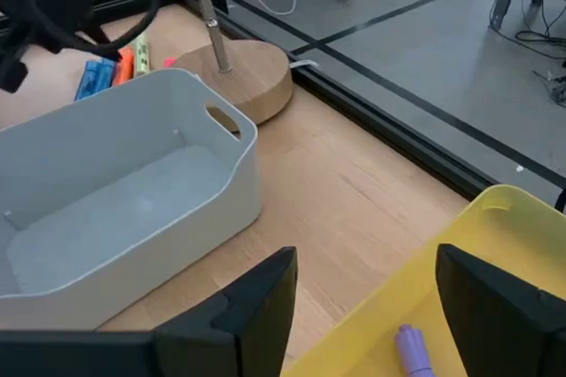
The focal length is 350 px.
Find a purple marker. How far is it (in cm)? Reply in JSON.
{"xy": [417, 356], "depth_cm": 20.9}
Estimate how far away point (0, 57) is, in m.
0.326
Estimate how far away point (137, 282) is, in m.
0.231
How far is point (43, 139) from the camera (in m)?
0.260
